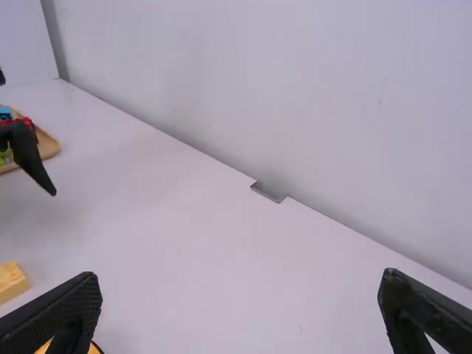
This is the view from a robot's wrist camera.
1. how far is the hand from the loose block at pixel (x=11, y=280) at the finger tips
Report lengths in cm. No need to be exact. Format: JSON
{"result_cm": 34}
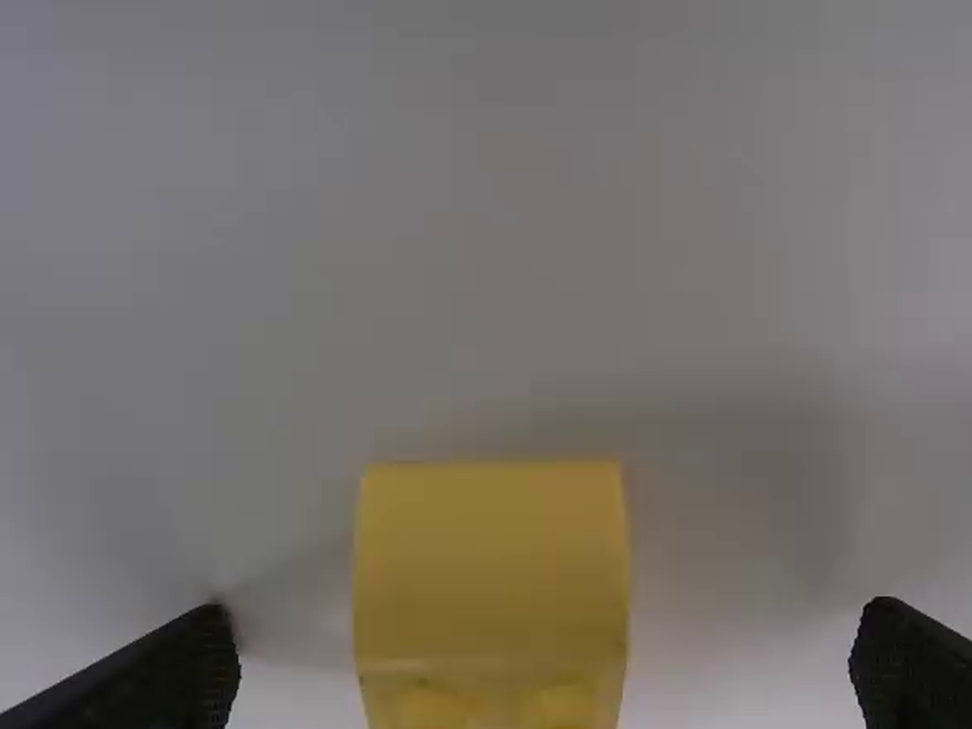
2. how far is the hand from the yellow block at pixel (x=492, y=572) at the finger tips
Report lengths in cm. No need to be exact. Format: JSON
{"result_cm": 2}
